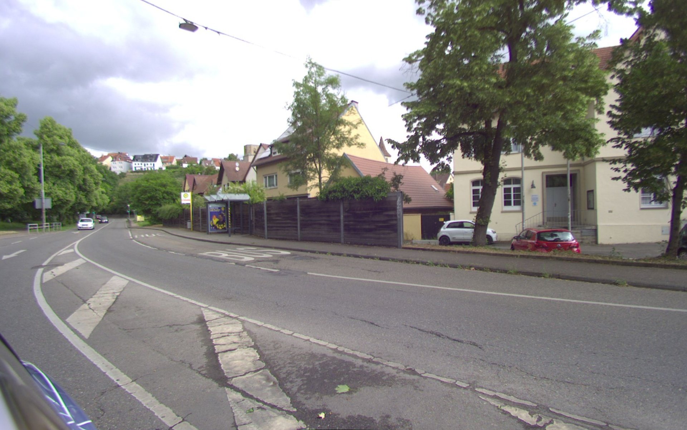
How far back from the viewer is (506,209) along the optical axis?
938 inches

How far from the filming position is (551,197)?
76.8ft

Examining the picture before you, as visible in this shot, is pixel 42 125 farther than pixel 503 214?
Yes

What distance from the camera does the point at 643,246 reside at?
17936 mm

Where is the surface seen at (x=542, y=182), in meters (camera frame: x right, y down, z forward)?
(13.05, -1.96, 22.80)

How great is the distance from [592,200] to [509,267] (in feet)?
55.3

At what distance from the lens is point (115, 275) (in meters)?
9.65

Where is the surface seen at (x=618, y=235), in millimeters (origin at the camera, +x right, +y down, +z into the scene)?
(15131, 1146, 19256)

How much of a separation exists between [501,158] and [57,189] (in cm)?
5665

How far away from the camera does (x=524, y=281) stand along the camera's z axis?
24.9 feet

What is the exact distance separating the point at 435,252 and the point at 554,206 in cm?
1587

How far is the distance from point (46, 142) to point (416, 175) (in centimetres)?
4988

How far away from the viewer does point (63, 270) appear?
10.7 meters

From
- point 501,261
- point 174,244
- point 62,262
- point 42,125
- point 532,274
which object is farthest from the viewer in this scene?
point 42,125

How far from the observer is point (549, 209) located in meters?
23.4

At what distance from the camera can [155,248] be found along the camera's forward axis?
756 inches

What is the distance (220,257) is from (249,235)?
9.87 metres

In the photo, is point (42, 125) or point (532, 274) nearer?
point (532, 274)

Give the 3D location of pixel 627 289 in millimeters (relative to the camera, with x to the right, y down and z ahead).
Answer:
(5363, 1362, 6625)

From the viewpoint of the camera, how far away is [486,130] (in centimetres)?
1452

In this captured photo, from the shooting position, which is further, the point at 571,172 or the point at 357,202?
the point at 571,172

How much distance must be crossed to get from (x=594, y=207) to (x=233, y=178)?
47.9m

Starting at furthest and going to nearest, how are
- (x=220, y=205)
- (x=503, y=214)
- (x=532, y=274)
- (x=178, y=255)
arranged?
(x=220, y=205) → (x=503, y=214) → (x=178, y=255) → (x=532, y=274)
